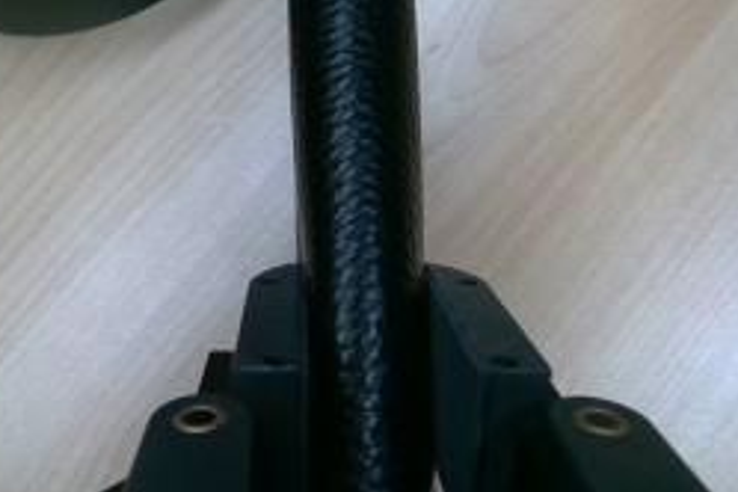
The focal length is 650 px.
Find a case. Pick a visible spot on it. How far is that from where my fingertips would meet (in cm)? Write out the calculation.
Where the fingertips would meet: pixel (354, 324), depth ≈ 11.4 cm
Case: pixel (354, 149), depth ≈ 9.8 cm
Forward = object depth − fingertip depth = 9.8 − 11.4 = -1.6 cm
Right of the fingertips ≈ -0.1 cm
Down from the fingertips ≈ -2.8 cm
Distance = √(forward² + right² + down²) = √((-1.6)² + (-0.1)² + (-2.8)²) = 3.2 cm
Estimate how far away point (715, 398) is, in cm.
16.5
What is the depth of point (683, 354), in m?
0.17
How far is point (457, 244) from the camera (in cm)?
18.3
